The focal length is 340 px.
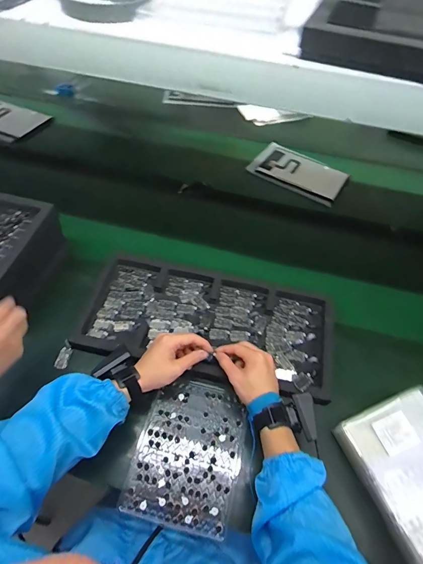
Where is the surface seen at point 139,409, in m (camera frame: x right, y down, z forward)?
(-0.139, 0.245, 0.659)

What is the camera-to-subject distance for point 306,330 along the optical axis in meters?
0.687

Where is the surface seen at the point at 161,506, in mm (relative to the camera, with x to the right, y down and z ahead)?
(-76, 341, 518)

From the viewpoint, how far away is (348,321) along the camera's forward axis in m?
0.696

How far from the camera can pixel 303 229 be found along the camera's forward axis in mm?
900

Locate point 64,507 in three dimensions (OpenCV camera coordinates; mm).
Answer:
(-476, 731, 1105)

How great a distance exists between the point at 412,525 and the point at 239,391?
0.305 m

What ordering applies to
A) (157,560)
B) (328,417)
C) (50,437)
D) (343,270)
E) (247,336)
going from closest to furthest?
(50,437), (157,560), (328,417), (247,336), (343,270)

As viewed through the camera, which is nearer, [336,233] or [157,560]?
[157,560]

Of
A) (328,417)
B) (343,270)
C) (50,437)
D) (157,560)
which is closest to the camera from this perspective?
(50,437)

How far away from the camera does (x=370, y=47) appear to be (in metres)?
0.369

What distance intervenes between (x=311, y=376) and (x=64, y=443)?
41.5 centimetres

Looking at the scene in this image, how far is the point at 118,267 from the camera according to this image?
0.746 meters

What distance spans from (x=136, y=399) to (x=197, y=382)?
0.444 ft

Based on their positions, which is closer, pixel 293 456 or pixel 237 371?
pixel 293 456

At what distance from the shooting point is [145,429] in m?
0.578

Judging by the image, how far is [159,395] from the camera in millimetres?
611

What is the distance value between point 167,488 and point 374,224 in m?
0.772

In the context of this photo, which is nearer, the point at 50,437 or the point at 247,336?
the point at 50,437

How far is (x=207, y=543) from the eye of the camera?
587mm

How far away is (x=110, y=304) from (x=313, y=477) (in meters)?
0.473

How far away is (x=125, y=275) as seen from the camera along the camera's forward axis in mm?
740

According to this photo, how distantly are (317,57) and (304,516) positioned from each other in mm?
540
